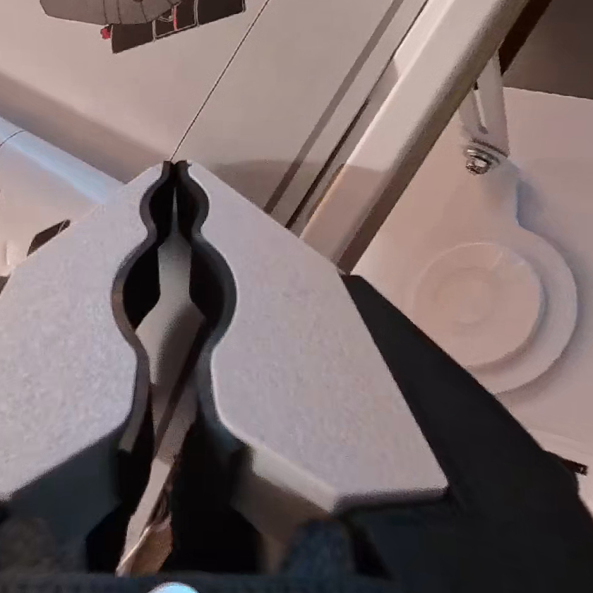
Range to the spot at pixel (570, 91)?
approximately 31.4 centimeters
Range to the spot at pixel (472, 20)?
approximately 13.8 centimeters
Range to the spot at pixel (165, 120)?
approximately 14.9 centimeters
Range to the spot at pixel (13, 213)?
approximately 12.8 centimeters
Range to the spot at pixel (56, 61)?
approximately 14.7 centimeters
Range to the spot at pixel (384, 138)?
approximately 14.1 centimeters
